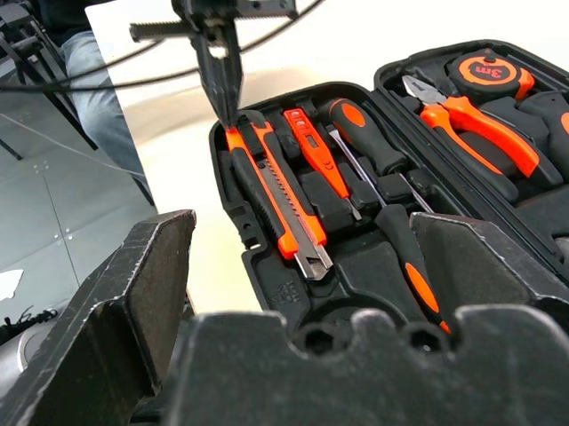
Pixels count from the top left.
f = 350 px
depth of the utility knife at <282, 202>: 9.1 in.
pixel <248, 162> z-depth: 9.9 in.
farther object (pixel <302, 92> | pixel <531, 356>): Pixel <302, 92>.
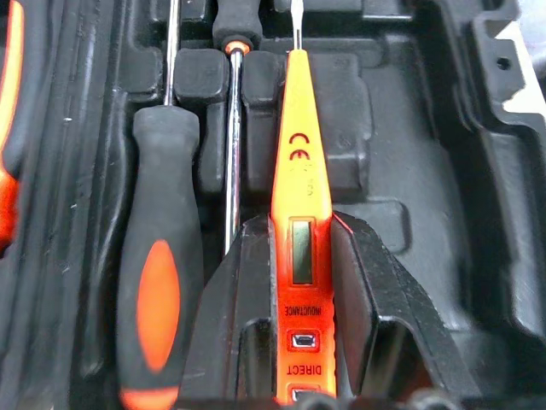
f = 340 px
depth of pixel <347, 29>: 5.3 in.
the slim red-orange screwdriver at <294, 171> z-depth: 3.7 in.
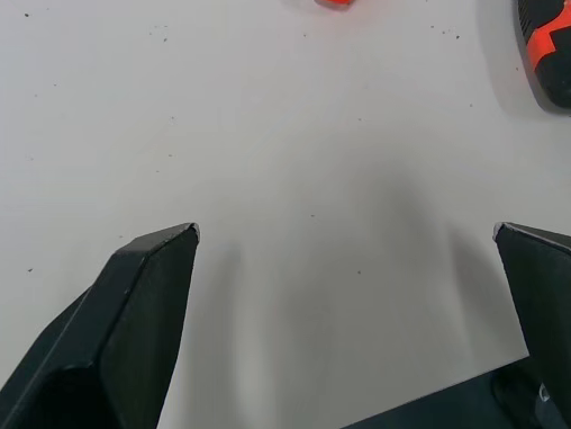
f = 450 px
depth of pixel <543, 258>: 3.1 in.
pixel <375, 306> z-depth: 5.3 in.
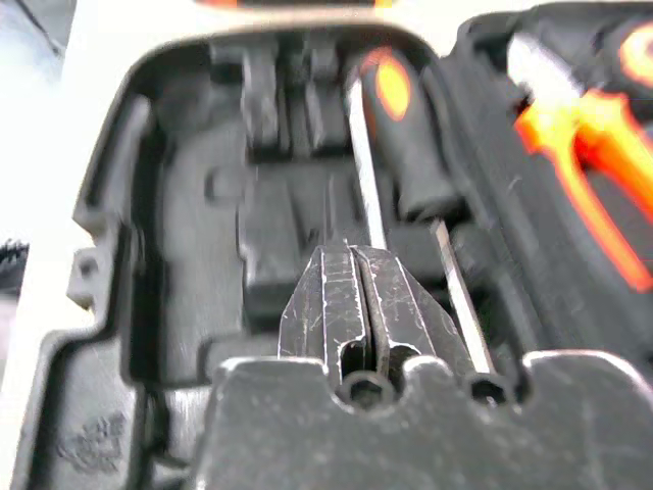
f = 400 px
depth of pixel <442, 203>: 5.6 in.
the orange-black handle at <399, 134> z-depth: 6.2 in.
